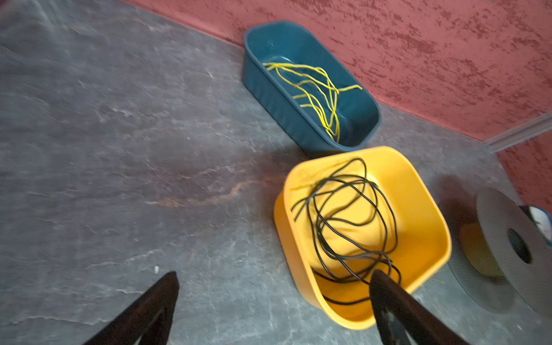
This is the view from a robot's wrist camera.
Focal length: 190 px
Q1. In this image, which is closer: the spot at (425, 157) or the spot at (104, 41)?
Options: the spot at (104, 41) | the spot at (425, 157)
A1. the spot at (104, 41)

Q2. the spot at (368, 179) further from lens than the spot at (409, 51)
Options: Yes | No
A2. No

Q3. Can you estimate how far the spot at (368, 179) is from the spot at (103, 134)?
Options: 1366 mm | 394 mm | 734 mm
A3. 394 mm

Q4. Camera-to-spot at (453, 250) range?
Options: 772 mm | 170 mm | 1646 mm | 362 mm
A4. 362 mm

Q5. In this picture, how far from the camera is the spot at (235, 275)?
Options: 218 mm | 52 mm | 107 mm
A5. 218 mm

